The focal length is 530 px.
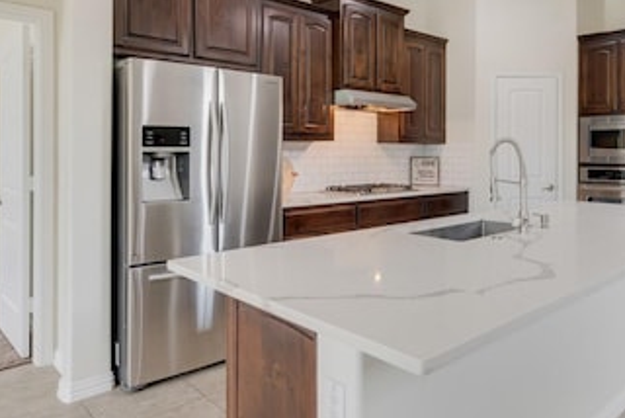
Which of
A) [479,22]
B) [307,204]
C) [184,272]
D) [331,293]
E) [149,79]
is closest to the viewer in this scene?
[331,293]

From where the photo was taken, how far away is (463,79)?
16.2 ft

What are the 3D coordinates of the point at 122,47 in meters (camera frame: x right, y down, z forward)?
(-0.98, -0.88, 3.04)

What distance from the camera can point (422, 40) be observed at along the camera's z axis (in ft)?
15.8

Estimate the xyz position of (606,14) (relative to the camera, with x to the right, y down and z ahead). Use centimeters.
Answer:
(311, -205, 499)

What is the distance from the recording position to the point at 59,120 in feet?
10.0

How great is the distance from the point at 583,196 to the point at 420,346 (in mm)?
4418

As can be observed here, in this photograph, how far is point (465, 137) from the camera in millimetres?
4994

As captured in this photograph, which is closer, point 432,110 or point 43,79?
point 43,79

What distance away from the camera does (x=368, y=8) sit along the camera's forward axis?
4.24 metres

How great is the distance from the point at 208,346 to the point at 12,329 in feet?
4.50

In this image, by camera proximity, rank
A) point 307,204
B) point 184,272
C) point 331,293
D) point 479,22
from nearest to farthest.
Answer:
point 331,293 < point 184,272 < point 307,204 < point 479,22

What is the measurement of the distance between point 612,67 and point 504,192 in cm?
155

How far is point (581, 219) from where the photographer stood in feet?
8.38

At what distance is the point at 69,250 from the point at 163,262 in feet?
1.41

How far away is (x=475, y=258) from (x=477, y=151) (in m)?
3.38

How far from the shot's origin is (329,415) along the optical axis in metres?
1.44

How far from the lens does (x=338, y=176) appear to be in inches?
188

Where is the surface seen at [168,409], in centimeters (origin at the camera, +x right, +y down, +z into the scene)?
(-65, 95, 290)

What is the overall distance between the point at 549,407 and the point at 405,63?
3.36 meters

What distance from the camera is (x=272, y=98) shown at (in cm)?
335

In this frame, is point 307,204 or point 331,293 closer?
point 331,293

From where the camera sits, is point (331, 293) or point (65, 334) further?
point (65, 334)
